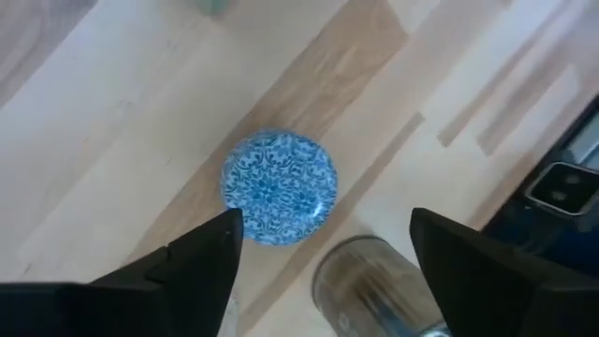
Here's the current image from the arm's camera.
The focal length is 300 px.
How far into the scene is the blue patterned tin, counting from the camera? A rough figure will do. Answer in a sentence. The depth is 16 cm.
What's the range from the camera to point (x=328, y=208)? A rough figure will do. Tell me briefly. Approximately 18 cm.
